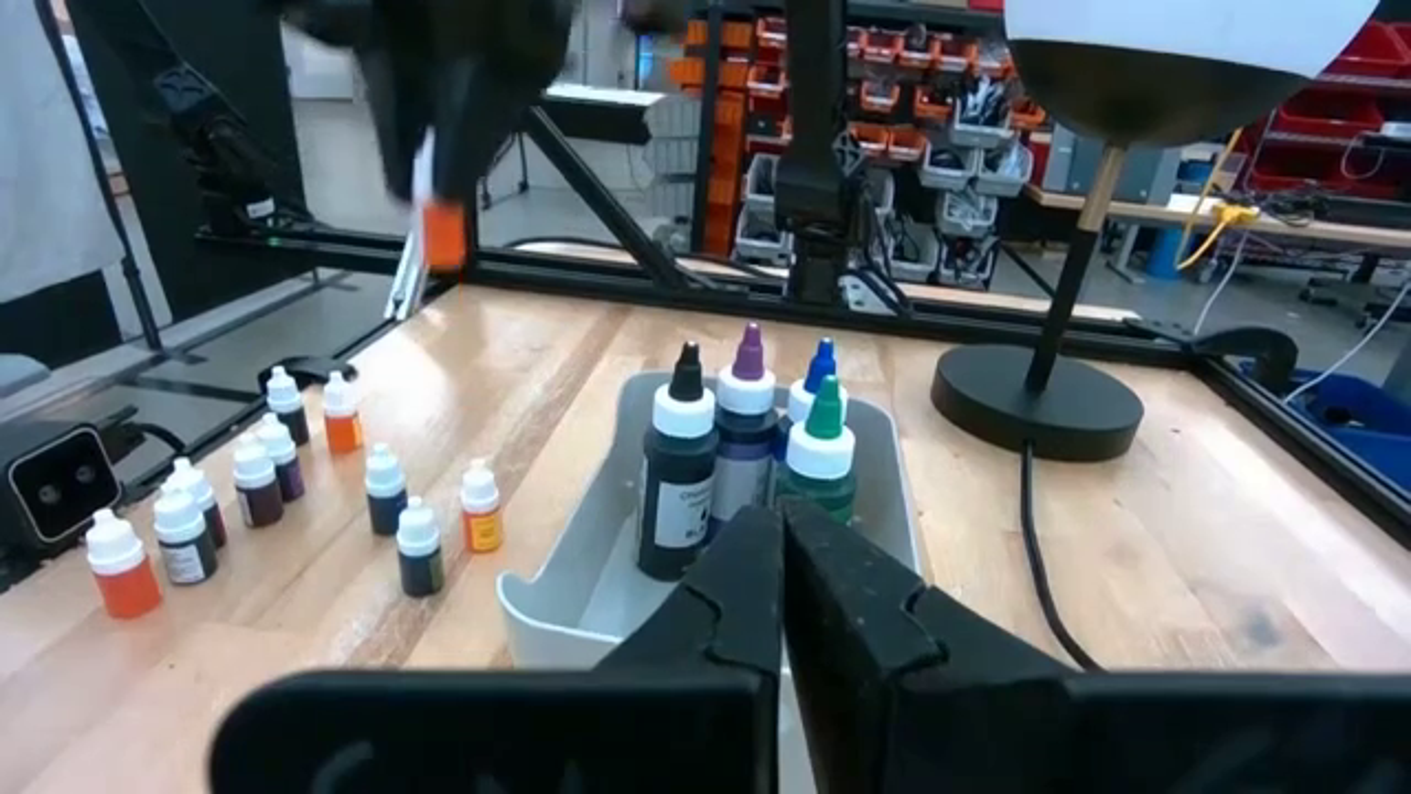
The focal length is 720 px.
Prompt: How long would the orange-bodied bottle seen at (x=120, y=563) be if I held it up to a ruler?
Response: 1.9 inches.

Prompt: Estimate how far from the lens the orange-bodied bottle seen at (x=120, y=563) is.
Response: 11.7 inches.

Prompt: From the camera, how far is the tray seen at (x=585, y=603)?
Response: 12.9 inches.

